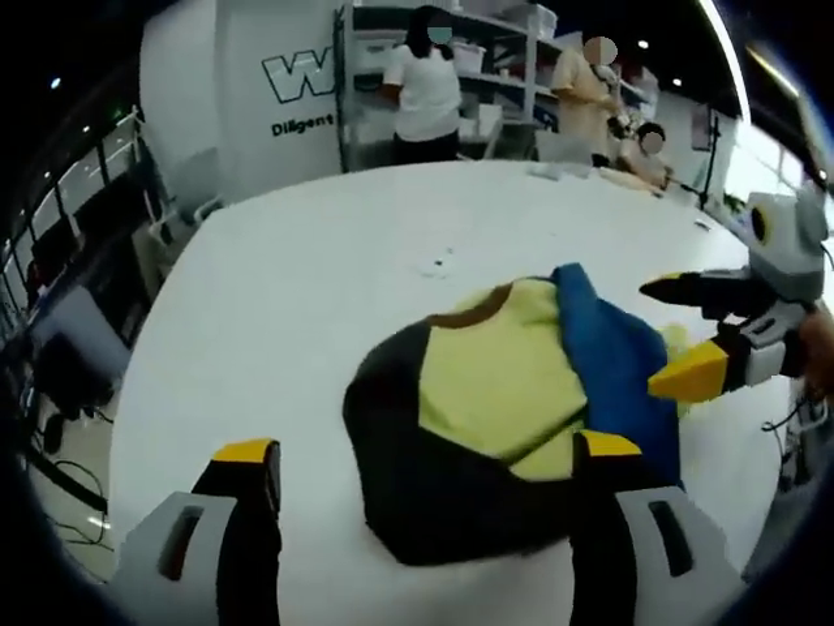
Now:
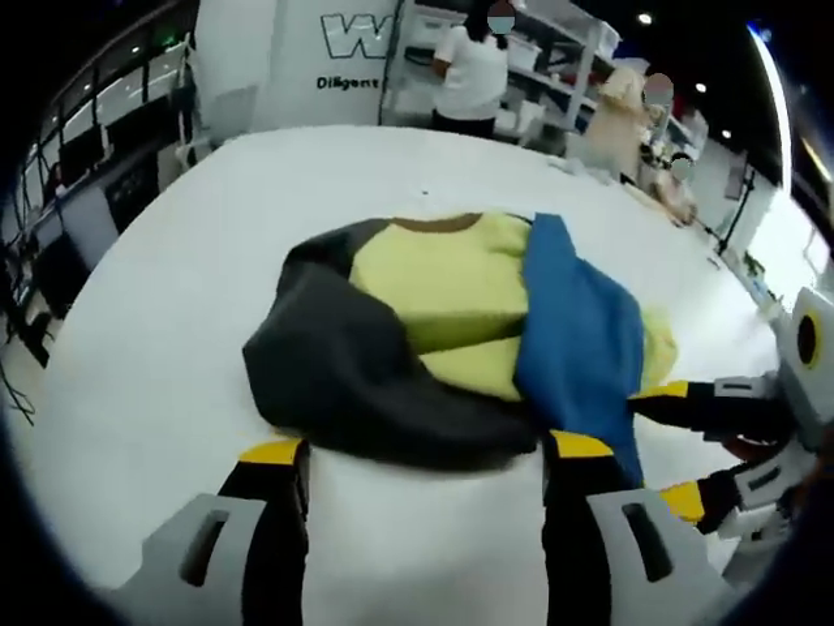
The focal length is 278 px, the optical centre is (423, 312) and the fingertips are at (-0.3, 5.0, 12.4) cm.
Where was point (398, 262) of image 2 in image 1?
[456, 377]
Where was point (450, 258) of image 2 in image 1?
[498, 352]
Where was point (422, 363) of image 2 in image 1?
[516, 474]
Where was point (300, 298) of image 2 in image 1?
[395, 458]
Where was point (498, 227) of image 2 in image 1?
[529, 298]
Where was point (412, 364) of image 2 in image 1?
[510, 480]
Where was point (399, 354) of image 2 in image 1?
[499, 480]
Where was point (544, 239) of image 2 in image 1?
[571, 297]
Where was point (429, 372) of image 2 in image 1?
[523, 479]
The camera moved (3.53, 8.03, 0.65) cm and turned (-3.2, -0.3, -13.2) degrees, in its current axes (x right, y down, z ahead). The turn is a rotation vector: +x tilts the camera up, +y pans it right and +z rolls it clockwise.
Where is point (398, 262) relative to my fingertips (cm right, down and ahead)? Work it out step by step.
In image 1: (456, 377)
Lens distortion: small
Without the rotation = (456, 377) rotated by (3.2, 0.3, 13.2) degrees = (443, 367)
Disparity in y = 367 − 262 = 105 px
Pixels from centre = 367 − 312 = 55 px
Depth = (focal length × move down − pixels from centre × move ahead) / disparity = (278 × 8.03 − 55 × 0.65) / 105 = (2232.34 − 35.75) / 105 = 2196.59 / 105 = 20.9 cm
Right of the camera = (x − centre x) × depth / focal length = (398 − 423) × 20.9 / 278 = -1.9 cm
Down from the camera = (y − centre y) × depth / focal length = (262 − 312) × 20.9 / 278 = -3.8 cm
From the fingertips = (right, down, depth) − fingertips = (-1.9, -3.8, 20.9) − (-0.3, 5.0, 12.4) = (-1.6, -8.8, 8.5) cm
Is that point where the fingertips would close? no
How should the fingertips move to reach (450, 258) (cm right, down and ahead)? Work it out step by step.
In image 1: (498, 352)
Lens distortion: small
Without the rotation = (498, 352) rotated by (3.2, 0.3, 13.2) degrees = (490, 353)
Disparity in y = 353 − 258 = 95 px
Pixels from centre = 353 − 312 = 41 px
Depth = (focal length × move down − pixels from centre × move ahead) / disparity = (278 × 8.03 − 41 × 0.65) / 95 = (2232.34 − 26.65) / 95 = 2205.69 / 95 = 23.2 cm
Right of the camera = (x − centre x) × depth / focal length = (450 − 423) × 23.2 / 278 = 2.3 cm
Down from the camera = (y − centre y) × depth / focal length = (258 − 312) × 23.2 / 278 = -4.5 cm
From the fingertips = (right, down, depth) − fingertips = (2.3, -4.5, 23.2) − (-0.3, 5.0, 12.4) = (2.6, -9.5, 10.8) cm
Is that point where the fingertips would close? no
